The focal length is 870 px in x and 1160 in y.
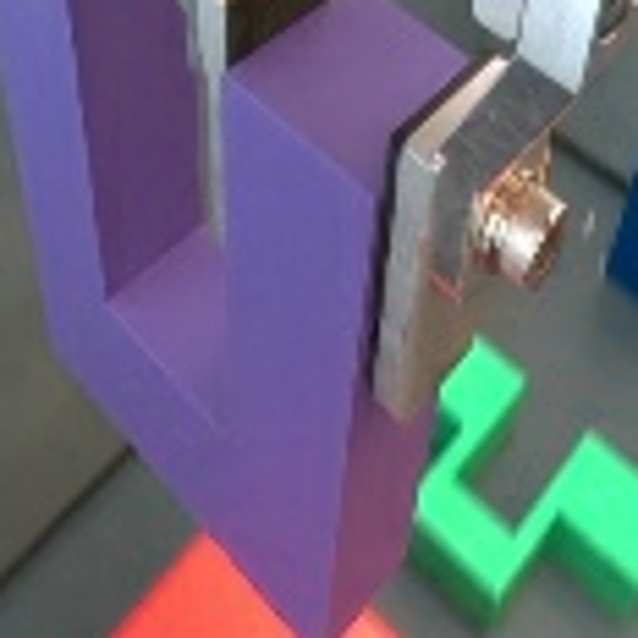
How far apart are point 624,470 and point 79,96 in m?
0.374

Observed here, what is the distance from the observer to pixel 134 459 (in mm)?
495

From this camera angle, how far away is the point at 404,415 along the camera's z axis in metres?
0.140

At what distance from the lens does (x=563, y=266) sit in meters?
0.596

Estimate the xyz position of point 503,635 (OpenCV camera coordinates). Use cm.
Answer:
(9.6, 12.4, 44.4)

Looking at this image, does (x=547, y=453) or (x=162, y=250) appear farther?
(x=547, y=453)

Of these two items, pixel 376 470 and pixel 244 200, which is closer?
pixel 244 200

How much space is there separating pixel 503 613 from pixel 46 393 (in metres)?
0.260

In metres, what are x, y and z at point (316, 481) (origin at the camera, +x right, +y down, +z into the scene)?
(-0.001, 0.024, 0.165)

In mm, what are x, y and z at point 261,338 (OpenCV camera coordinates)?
(-11, 3, 159)

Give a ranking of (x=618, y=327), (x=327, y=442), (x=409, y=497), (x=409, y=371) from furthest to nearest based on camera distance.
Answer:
(x=618, y=327)
(x=409, y=497)
(x=327, y=442)
(x=409, y=371)

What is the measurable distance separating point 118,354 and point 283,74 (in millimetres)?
91

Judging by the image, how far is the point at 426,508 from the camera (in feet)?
1.473

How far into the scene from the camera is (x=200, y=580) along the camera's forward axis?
0.391 meters

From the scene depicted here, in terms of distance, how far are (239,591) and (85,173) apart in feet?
0.774

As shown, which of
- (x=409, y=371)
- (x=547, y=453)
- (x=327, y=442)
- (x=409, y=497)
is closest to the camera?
(x=409, y=371)

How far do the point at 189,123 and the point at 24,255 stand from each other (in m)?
0.286

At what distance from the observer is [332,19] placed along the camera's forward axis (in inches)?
5.79

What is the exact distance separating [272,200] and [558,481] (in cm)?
35.8

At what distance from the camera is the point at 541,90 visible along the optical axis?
121mm

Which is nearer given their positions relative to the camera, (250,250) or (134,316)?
(250,250)

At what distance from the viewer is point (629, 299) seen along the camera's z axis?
58.0 centimetres

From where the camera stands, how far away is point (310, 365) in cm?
15.1
